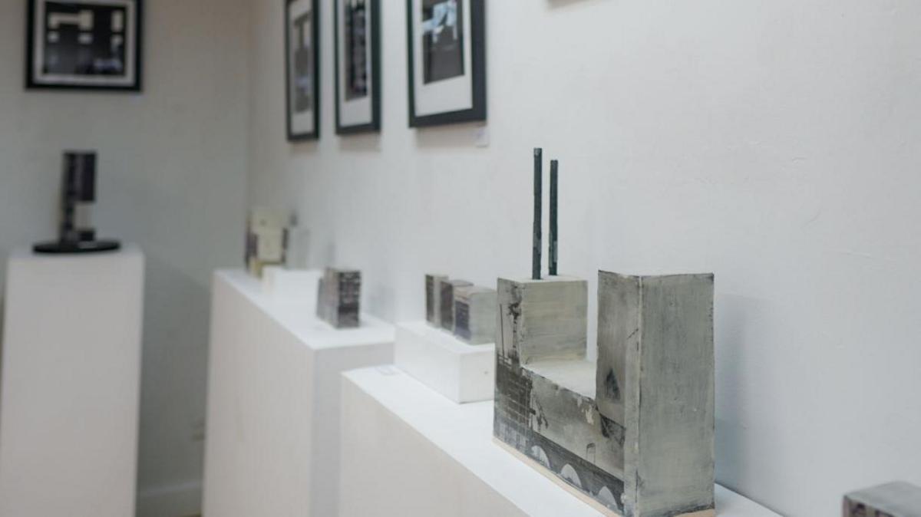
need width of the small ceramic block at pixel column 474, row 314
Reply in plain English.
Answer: 0.06 m wide.
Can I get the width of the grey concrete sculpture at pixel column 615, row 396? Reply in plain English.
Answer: It measures about 0.27 m.
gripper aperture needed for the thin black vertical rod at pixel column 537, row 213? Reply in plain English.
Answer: roughly 0.01 m
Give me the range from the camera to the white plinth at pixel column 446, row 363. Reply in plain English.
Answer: The camera is 1.78 m from the white plinth at pixel column 446, row 363.
